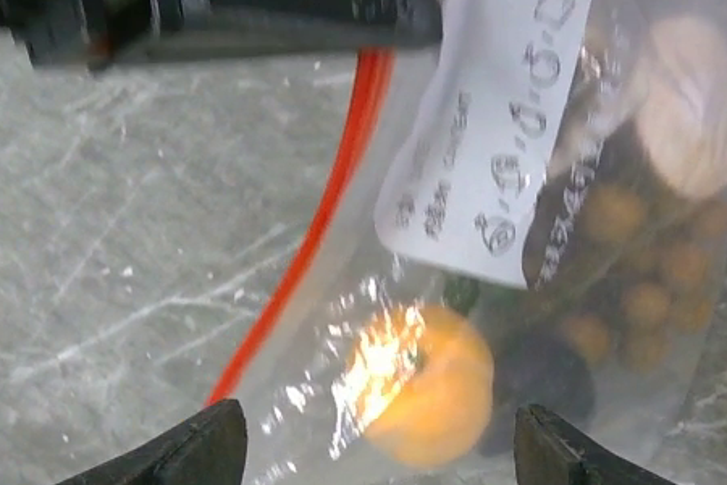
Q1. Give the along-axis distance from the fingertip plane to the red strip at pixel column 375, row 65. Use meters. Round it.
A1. Approximately 0.08 m.

